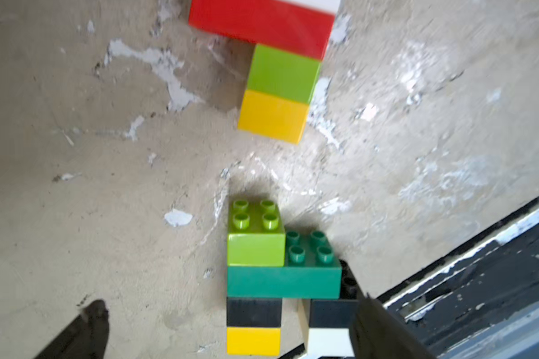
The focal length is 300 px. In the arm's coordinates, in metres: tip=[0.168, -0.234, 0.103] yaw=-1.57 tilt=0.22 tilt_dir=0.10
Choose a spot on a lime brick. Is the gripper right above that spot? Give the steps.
Lime brick: pixel (257, 231)
Where the gripper would land: (240, 195)
Gap right in the image ≈ 0.009 m
Gap up in the image ≈ -0.011 m
Image right, in the arm's axes = (cos(yaw), sin(yaw)) = (cos(-1.57), sin(-1.57)) = (0.001, -1.000)
Image up, in the arm's axes = (-sin(yaw), cos(yaw)) = (1.000, 0.001)
Move = gap right × image right + gap up × image up = 0.009 × (0.001, -1.000) + (-0.011) × (1.000, 0.001) = (-0.011, -0.009) m
Target = tip + move = (0.168, -0.234) + (-0.011, -0.009) = (0.157, -0.243) m
Distance to move = √((-0.011)² + (-0.009)²) = 0.014 m
Lined up (within 0.02 m)? 0.014 < 0.02, so yes
